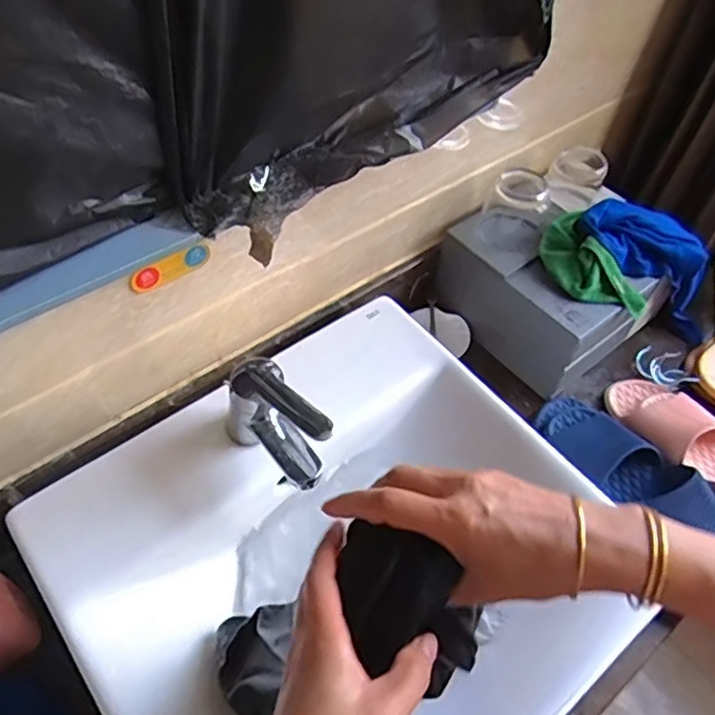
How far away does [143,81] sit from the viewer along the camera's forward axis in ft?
1.39

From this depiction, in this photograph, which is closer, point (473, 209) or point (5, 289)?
point (5, 289)

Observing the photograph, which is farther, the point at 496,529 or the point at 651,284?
the point at 651,284

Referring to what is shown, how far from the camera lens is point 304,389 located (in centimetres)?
71.5

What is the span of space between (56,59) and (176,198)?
0.454 feet

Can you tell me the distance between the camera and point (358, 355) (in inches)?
28.08

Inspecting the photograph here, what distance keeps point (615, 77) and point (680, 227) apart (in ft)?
0.79

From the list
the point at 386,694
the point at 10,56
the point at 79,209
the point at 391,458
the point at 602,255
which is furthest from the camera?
the point at 602,255

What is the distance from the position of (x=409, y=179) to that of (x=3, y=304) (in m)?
0.45

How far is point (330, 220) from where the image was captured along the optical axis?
27.22 inches

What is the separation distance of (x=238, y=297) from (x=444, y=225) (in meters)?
0.31

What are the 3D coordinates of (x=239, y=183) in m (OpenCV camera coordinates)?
(-0.098, -0.144, 0.524)

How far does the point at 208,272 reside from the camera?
61.9 cm

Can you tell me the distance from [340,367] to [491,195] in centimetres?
32.9

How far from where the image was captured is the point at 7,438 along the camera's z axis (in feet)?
1.95

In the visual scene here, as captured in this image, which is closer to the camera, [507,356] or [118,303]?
[118,303]

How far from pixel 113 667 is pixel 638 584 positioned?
419 mm

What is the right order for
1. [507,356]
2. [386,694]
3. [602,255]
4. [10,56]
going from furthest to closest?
[507,356]
[602,255]
[10,56]
[386,694]

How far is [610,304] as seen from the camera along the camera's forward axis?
0.77 m

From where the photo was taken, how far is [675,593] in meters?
0.30

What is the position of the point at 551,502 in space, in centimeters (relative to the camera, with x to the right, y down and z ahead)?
(10.1, 7.6, 33.1)

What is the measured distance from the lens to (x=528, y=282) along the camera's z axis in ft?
2.57

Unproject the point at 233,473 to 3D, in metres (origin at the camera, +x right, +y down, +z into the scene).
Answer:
(-0.121, 0.113, 0.615)
